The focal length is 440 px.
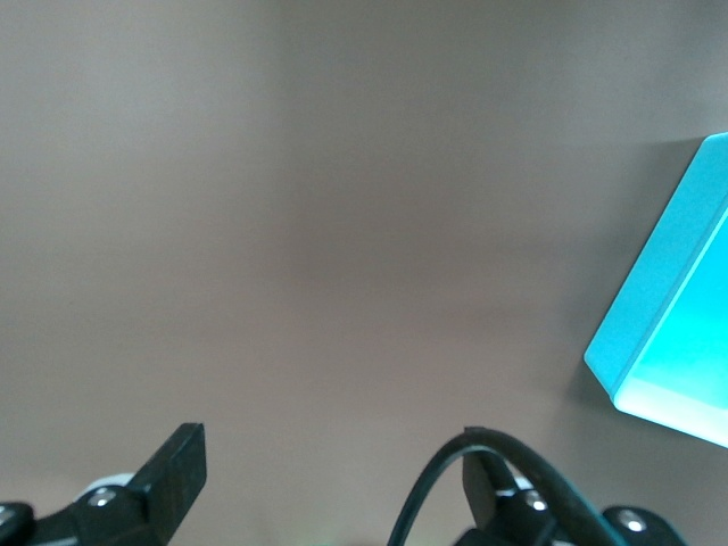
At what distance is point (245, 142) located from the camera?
0.475 metres

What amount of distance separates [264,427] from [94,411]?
0.736 feet

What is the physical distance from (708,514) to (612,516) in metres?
0.718

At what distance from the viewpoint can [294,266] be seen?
51.5cm

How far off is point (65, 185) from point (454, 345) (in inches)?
19.25

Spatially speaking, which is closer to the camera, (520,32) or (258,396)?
(520,32)

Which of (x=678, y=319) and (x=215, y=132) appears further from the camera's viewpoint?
(x=678, y=319)

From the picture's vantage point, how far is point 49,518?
0.352ft

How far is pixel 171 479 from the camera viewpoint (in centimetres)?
12.3

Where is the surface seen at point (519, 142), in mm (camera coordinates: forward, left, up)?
(475, -165, 143)

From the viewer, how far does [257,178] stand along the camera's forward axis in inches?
19.17

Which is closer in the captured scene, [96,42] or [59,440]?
[96,42]

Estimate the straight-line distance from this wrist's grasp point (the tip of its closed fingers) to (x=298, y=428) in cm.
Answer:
44.4

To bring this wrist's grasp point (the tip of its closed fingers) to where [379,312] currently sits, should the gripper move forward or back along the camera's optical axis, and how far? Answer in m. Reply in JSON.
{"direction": "forward", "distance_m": 0.367}

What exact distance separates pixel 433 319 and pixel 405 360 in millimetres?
64

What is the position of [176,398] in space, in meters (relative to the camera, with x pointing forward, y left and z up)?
(0.567, 0.246, -0.161)

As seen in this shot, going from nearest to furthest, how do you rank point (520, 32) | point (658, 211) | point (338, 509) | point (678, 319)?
point (520, 32), point (658, 211), point (678, 319), point (338, 509)

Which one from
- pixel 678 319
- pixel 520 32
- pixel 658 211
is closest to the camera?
pixel 520 32

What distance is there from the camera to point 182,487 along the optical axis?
0.132 m

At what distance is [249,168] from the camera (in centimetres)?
48.4

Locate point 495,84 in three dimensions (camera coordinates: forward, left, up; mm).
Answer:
(459, -135, 199)

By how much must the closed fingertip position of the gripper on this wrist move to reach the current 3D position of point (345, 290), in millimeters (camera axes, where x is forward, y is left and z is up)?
(359, 15, 41)

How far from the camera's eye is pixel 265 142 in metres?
0.476

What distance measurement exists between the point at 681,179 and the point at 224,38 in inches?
20.50

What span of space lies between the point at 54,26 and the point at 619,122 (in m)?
0.599

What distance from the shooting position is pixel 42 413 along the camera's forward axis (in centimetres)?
57.5

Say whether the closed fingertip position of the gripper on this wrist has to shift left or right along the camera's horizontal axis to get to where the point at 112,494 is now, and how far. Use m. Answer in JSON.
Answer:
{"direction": "left", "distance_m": 0.052}
